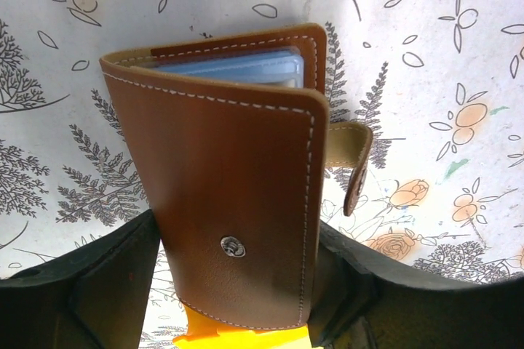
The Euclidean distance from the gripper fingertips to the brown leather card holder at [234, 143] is seventy-four millimetres.
